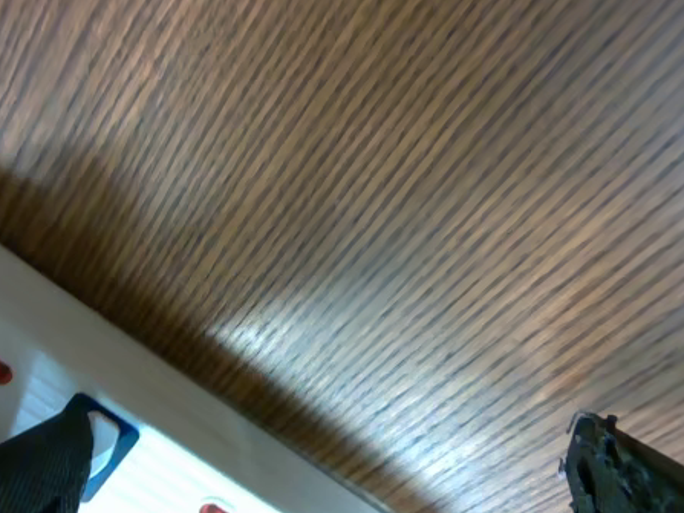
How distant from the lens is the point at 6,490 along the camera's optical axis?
70 mm

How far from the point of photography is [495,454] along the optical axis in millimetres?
114

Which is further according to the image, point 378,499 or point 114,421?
point 378,499

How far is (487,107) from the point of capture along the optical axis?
8.4 centimetres

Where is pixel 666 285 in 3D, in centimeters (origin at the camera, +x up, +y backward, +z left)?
(-0.5, -9.3, -6.0)

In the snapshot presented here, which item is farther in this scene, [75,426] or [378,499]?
[378,499]

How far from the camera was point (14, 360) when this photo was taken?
0.09 m

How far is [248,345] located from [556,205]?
0.227 ft

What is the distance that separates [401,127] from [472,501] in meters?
0.09

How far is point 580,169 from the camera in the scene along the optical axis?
0.281ft

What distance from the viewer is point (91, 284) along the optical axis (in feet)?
0.36

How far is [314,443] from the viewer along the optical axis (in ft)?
0.39

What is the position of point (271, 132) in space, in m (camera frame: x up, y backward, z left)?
(0.023, -0.090, 0.013)

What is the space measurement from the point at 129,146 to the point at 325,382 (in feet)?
0.21

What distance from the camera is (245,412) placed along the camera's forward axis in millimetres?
119

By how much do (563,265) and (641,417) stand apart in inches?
1.60

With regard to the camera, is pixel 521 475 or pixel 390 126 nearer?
pixel 390 126

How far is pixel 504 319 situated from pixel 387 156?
4.0 centimetres

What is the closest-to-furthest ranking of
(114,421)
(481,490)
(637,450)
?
(637,450) < (114,421) < (481,490)

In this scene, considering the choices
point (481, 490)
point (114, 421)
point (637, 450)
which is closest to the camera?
point (637, 450)

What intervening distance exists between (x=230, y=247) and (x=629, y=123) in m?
0.07

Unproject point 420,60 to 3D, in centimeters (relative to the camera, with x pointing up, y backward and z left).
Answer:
(3.2, -8.2, -1.3)

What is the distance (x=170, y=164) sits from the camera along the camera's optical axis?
0.10 meters
